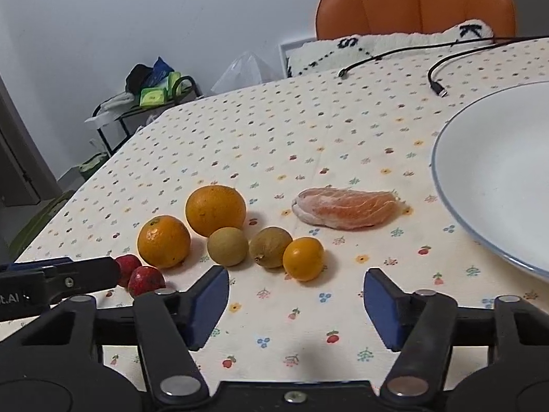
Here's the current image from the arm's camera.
Measured in real life, the narrower of the small orange fruit at [164, 240] and the dull yellow-brown round fruit at [227, 245] is the dull yellow-brown round fruit.
With the peeled pomelo segment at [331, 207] as the reference, the white plate at [501, 156] lies to the right in the picture.
In this shot, the vertical image direction of the small orange fruit at [164, 240] with respect to the white plate at [501, 156] is down.
The white plate at [501, 156] reaches the dull yellow-brown round fruit at [227, 245] after moving, by the camera's directions, 7.4 in left, 2.3 in down and 0.0 in forward.
As the camera sees it, getting the small orange fruit at [164, 240] to the peeled pomelo segment at [331, 207] takes a move of 4.5 in right, 1.0 in up and 0.5 in back.
